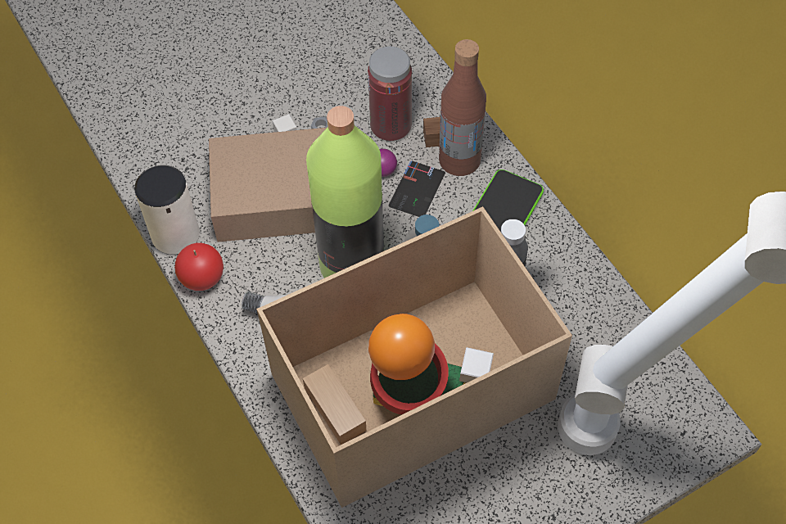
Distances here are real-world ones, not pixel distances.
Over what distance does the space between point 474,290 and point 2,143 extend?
147.8 cm

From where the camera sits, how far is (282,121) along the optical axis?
5.356 feet

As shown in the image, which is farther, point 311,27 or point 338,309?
point 311,27

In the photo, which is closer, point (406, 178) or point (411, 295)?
point (411, 295)

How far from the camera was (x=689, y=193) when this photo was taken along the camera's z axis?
247.4 cm

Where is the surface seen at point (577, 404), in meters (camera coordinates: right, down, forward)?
(0.218, 0.169, 1.344)

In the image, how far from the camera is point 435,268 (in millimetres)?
1431

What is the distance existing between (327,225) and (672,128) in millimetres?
1399

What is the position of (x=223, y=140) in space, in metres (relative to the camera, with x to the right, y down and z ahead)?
(-0.234, -0.168, 1.569)

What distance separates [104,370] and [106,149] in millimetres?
745

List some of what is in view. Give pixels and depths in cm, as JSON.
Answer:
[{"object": "jar", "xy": [390, 93], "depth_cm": 155.0}, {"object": "box", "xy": [261, 184], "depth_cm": 152.9}]

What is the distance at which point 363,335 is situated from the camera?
1475 mm

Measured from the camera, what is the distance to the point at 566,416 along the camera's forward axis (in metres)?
1.378

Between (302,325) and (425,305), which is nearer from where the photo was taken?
(302,325)

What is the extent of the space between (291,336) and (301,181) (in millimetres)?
246

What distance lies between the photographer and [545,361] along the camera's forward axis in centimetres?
130.7

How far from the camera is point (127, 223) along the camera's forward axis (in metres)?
2.448

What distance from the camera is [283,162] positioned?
5.080 ft
